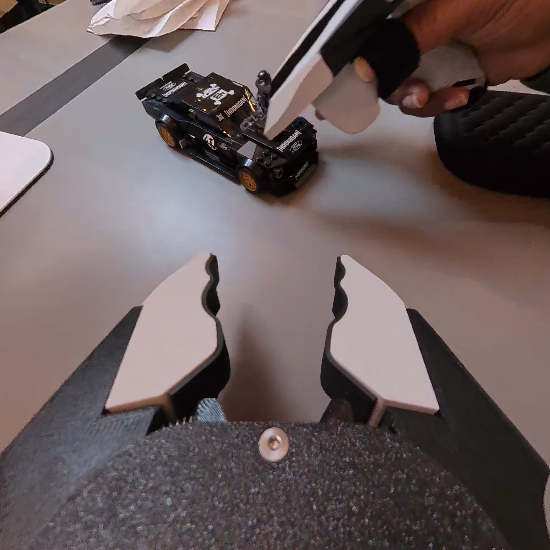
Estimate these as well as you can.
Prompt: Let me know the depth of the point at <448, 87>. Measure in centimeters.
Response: 16.3 centimeters

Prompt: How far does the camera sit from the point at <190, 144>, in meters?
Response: 0.231 meters

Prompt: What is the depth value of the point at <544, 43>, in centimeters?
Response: 13.9 centimeters

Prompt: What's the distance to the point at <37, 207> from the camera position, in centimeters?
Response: 21.1 centimeters

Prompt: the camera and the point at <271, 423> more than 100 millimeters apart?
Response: yes

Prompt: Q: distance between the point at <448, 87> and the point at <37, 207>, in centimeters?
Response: 32.5 centimeters

